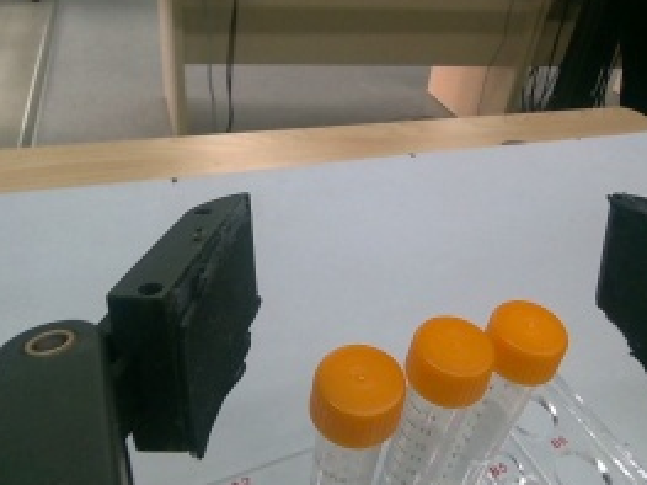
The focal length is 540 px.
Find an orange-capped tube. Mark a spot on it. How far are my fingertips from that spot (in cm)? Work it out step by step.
Where the fingertips would meet: at (420, 230), depth ~ 11.2 cm
Orange-capped tube: at (357, 395), depth ~ 11.5 cm
Forward = object depth - fingertip depth = 11.5 - 11.2 = 0.3 cm
Right of the fingertips ~ -1.3 cm
Down from the fingertips ~ 3.5 cm
Straight-line distance = sqrt(forward**2 + right**2 + down**2) = sqrt(0.3**2 + (-1.3)**2 + 3.5**2) = 3.7 cm
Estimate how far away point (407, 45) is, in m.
1.683
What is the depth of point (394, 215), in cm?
39.2
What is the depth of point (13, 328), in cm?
26.0
